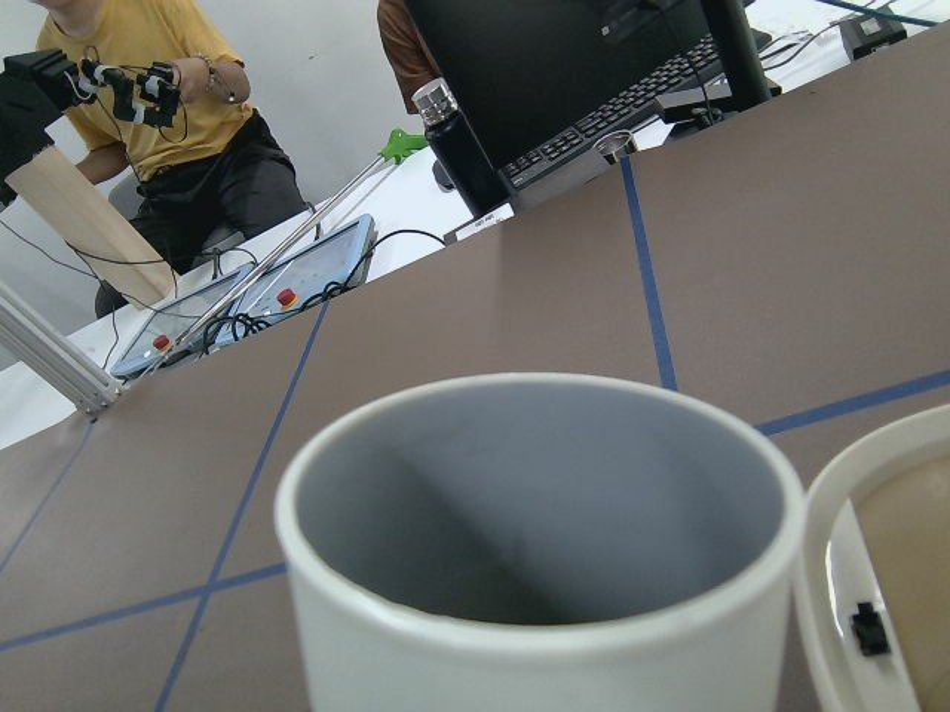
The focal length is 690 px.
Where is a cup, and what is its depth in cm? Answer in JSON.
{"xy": [520, 637], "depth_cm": 9.2}
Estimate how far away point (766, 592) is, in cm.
10.1
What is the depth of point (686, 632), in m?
0.095
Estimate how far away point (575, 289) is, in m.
0.607
